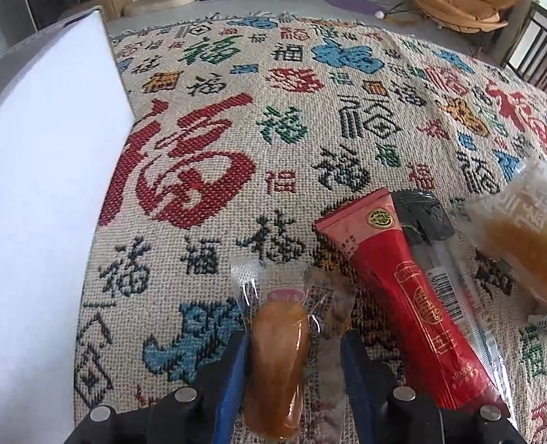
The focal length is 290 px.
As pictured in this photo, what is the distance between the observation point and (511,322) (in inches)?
5.35

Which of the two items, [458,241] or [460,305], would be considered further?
[458,241]

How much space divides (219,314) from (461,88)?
34.7 centimetres

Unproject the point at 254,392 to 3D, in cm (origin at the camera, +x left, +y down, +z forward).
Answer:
(0.9, 7.3, 11.1)

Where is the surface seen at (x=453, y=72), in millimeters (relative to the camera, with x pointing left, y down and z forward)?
(-221, -202, 289)

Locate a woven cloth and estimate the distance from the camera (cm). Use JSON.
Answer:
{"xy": [337, 136], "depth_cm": 20.5}

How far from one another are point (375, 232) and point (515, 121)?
30.2 cm

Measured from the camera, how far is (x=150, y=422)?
5.9 cm

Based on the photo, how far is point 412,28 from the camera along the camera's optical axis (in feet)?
5.022

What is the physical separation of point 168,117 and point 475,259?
24.6 cm

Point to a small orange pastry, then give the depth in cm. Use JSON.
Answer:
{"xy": [275, 370], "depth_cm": 11.2}

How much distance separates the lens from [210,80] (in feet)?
0.795

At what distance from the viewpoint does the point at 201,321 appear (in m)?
0.138

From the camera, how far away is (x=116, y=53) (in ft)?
0.956

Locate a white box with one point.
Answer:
(4, 222)

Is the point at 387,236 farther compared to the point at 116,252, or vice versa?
the point at 116,252

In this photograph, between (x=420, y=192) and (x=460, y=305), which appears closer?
(x=460, y=305)

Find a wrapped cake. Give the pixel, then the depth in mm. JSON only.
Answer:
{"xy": [542, 246], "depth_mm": 106}

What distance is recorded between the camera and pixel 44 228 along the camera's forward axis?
0.357 ft

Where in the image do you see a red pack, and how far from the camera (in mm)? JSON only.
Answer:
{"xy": [414, 312], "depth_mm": 114}

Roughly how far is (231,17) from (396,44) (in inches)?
8.60

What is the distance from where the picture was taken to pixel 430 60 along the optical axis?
0.295 metres
